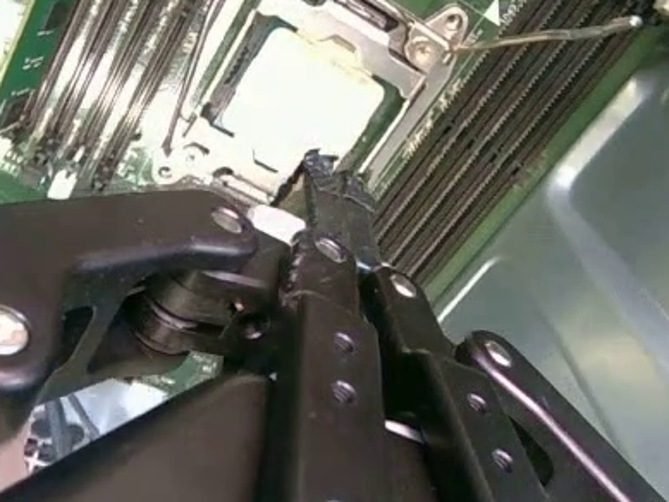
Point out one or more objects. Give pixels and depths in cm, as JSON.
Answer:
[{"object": "lever", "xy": [582, 31], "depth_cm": 22.0}]

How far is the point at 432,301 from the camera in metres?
0.28

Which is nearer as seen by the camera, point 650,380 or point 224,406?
point 224,406

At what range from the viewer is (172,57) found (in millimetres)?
216

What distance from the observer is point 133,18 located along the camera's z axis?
20.7cm

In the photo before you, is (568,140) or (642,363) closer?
(642,363)

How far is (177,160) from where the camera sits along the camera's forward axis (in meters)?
0.23

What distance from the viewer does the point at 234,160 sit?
9.13 inches

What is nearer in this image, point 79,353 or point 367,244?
point 79,353

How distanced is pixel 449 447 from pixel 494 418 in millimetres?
10

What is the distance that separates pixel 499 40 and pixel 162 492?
0.19 metres

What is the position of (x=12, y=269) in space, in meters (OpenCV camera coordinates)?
(-0.037, 0.002, 0.075)

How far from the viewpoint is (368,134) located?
0.23 m

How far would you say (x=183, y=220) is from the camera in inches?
4.12

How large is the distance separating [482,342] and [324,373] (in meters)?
0.05

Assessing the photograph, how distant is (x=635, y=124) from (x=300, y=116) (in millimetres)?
110

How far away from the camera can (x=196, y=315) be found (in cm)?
10.7

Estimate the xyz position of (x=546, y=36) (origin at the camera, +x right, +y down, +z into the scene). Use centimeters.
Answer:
(6.6, -6.7, 21.9)
